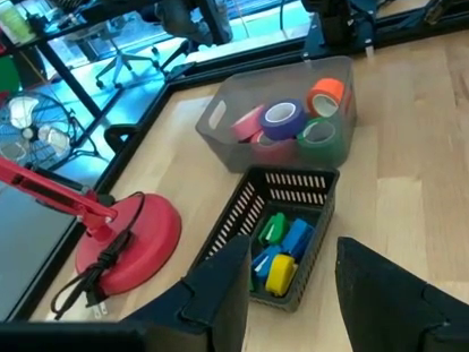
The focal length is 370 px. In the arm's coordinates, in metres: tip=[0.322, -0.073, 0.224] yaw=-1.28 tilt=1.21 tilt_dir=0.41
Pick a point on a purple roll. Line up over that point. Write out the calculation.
Purple roll: pixel (283, 119)
Where the gripper would land: below the picture
Offset right in the picture ≈ -0.028 m
Offset up in the picture ≈ 0.352 m
Picture right, in the arm's axes = (cos(yaw), sin(yaw)) = (cos(-1.28), sin(-1.28)) = (0.287, -0.958)
Picture up, in the arm's axes = (-sin(yaw), cos(yaw)) = (0.958, 0.287)
Move = offset right × picture right + offset up × picture up = -0.028 × (0.287, -0.958) + 0.352 × (0.958, 0.287) = (0.329, 0.128) m
Goal = tip + move = (0.322, -0.073) + (0.329, 0.128) = (0.651, 0.055) m
Length of the move = √(0.329² + 0.128²) = 0.353 m
Lined up before the move (within 0.02 m)? 0.353 ≥ 0.02, so no
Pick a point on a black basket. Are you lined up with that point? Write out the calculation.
Black basket: pixel (232, 225)
Where the gripper would land: below the picture
Offset right in the picture ≈ -0.101 m
Offset up in the picture ≈ 0.203 m
Picture right, in the arm's axes = (cos(yaw), sin(yaw)) = (cos(-1.28), sin(-1.28)) = (0.287, -0.958)
Picture up, in the arm's axes = (-sin(yaw), cos(yaw)) = (0.958, 0.287)
Move = offset right × picture right + offset up × picture up = -0.101 × (0.287, -0.958) + 0.203 × (0.958, 0.287) = (0.165, 0.155) m
Goal = tip + move = (0.322, -0.073) + (0.165, 0.155) = (0.487, 0.082) m
Length of the move = √(0.165² + 0.155²) = 0.226 m
Lined up (within 0.02 m)? 0.226 ≥ 0.02, so no
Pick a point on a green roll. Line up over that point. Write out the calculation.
Green roll: pixel (317, 134)
Where the gripper would land: below the picture
Offset right in the picture ≈ 0.010 m
Offset up in the picture ≈ 0.336 m
Picture right, in the arm's axes = (cos(yaw), sin(yaw)) = (cos(-1.28), sin(-1.28)) = (0.287, -0.958)
Picture up, in the arm's axes = (-sin(yaw), cos(yaw)) = (0.958, 0.287)
Move = offset right × picture right + offset up × picture up = 0.010 × (0.287, -0.958) + 0.336 × (0.958, 0.287) = (0.325, 0.087) m
Goal = tip + move = (0.322, -0.073) + (0.325, 0.087) = (0.647, 0.014) m
Length of the move = √(0.325² + 0.087²) = 0.336 m
Lined up before the move (within 0.02 m)? 0.336 ≥ 0.02, so no
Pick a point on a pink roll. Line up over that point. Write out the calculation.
Pink roll: pixel (252, 123)
Where the gripper would land: below the picture
Offset right in the picture ≈ -0.076 m
Offset up in the picture ≈ 0.383 m
Picture right, in the arm's axes = (cos(yaw), sin(yaw)) = (cos(-1.28), sin(-1.28)) = (0.287, -0.958)
Picture up, in the arm's axes = (-sin(yaw), cos(yaw)) = (0.958, 0.287)
Move = offset right × picture right + offset up × picture up = -0.076 × (0.287, -0.958) + 0.383 × (0.958, 0.287) = (0.345, 0.183) m
Goal = tip + move = (0.322, -0.073) + (0.345, 0.183) = (0.667, 0.110) m
Length of the move = √(0.345² + 0.183²) = 0.391 m
Lined up before the move (within 0.02 m)? 0.391 ≥ 0.02, so no
